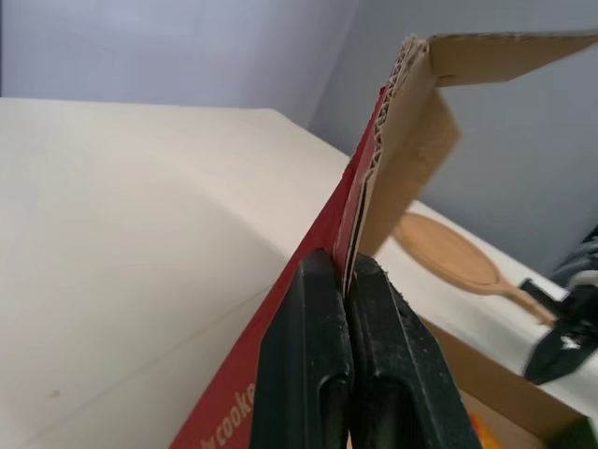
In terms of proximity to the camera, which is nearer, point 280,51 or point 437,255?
point 437,255

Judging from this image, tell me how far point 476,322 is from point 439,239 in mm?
189

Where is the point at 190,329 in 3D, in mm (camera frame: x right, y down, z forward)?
(-82, 77, 271)

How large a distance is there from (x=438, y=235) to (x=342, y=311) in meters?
0.616

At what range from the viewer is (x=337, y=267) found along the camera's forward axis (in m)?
0.075

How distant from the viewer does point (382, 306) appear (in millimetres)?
67

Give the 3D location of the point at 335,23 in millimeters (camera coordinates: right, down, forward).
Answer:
(84, -484, 877)

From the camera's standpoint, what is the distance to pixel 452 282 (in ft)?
1.692

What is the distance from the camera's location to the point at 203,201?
17.00 inches

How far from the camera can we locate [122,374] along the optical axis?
8.75 inches

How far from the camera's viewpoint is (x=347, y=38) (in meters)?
0.920

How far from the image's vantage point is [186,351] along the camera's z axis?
255 mm

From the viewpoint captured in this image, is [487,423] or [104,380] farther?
[487,423]

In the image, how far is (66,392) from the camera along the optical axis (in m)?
0.201

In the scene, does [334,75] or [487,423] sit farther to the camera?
[334,75]

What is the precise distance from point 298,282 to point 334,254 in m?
0.012

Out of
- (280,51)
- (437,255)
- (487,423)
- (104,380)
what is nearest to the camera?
(104,380)

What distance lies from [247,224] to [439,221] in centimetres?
47.6

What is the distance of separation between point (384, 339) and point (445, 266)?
1.683 feet

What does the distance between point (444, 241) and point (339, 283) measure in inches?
23.43

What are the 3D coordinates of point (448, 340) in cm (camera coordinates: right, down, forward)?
(12.6, 9.7, 31.0)

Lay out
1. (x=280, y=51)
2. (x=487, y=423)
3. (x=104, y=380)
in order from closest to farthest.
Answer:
(x=104, y=380) → (x=487, y=423) → (x=280, y=51)

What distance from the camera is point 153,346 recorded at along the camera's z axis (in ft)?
0.810
